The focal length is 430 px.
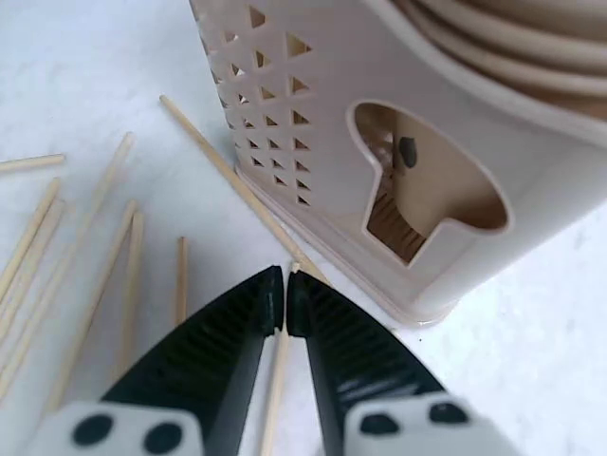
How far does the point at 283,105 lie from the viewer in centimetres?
14.5

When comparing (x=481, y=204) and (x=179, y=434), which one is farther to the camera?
(x=481, y=204)

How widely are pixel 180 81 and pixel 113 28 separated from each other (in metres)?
0.071

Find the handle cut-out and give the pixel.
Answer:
(428, 186)

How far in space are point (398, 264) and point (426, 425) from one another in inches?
3.97

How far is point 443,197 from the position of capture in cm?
12.4

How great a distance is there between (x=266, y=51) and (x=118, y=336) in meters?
0.155

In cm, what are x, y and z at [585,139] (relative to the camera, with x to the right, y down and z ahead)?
(4.6, -1.5, 7.2)

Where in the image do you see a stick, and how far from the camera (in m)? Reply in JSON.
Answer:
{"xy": [275, 389], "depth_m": 0.202}

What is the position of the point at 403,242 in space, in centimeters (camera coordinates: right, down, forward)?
(3.5, 0.6, 16.6)

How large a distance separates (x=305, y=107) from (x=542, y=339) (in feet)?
0.548

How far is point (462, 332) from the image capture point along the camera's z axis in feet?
0.697

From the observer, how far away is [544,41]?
2.59 inches

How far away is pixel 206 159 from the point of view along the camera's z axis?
0.825 ft

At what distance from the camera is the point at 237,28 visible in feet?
0.428

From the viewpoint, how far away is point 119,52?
28.6 cm

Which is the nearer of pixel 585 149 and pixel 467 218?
pixel 585 149

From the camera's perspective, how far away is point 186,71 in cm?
28.0

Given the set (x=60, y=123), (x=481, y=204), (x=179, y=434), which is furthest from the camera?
(x=60, y=123)
